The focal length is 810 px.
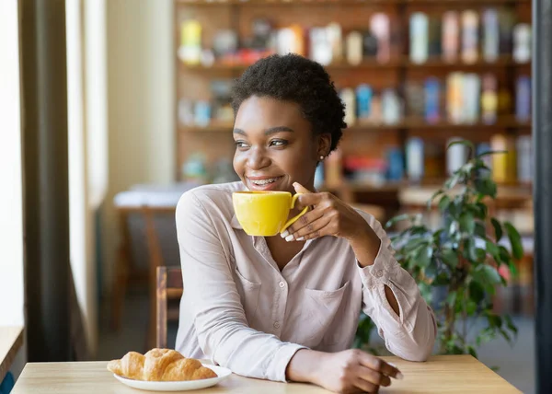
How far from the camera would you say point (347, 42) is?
241 inches

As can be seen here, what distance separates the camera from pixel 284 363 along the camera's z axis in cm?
132

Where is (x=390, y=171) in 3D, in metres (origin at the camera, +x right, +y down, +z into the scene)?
(0.89, -0.20, 6.22)

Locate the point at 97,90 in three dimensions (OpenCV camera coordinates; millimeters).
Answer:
(-1242, -741, 5617)

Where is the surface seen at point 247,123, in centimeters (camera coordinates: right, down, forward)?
(-6, -14, 158)

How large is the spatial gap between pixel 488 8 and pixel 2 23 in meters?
4.79

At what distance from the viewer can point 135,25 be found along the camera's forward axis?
6.19 metres

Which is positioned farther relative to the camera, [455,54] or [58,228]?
[455,54]

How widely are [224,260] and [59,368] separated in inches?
15.5

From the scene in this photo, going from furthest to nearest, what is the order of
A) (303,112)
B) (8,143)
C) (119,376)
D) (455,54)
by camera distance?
(455,54) → (8,143) → (303,112) → (119,376)

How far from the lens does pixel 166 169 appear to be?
6.25m

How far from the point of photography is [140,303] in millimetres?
5766

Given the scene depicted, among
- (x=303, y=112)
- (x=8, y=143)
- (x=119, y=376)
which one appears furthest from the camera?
(x=8, y=143)

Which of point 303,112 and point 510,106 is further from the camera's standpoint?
point 510,106

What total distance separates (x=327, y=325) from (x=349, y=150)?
4700 mm

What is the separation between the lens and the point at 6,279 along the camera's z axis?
2.20m

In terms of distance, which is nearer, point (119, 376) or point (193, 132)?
point (119, 376)

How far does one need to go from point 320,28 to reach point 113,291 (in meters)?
2.59

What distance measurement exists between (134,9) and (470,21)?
8.35 feet

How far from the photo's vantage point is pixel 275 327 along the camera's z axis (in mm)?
1641

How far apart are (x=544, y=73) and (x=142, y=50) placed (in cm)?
472

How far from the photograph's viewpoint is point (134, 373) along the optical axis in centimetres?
127

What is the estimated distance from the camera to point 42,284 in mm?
2205
